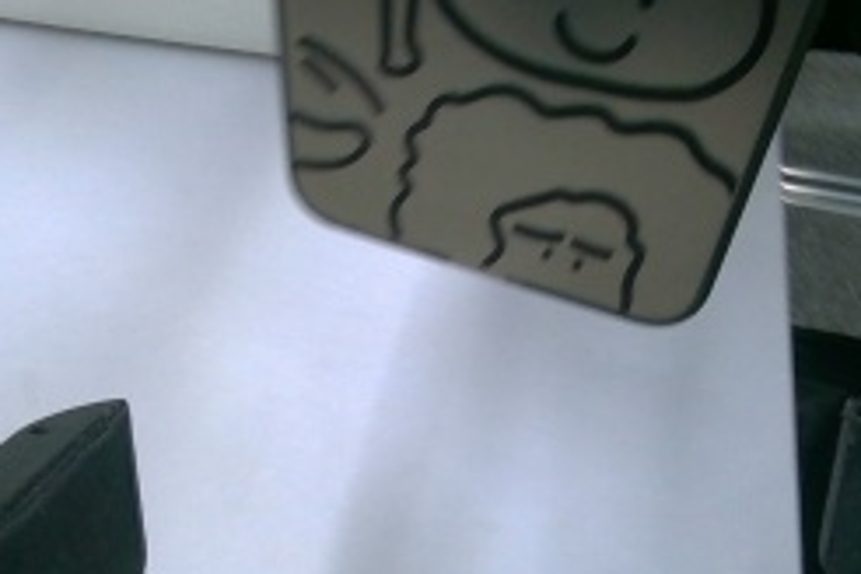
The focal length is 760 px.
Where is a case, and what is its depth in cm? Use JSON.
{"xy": [537, 127], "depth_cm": 11.5}
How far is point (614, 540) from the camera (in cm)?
17.5
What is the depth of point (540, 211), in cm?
12.4
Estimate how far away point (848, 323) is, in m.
1.093
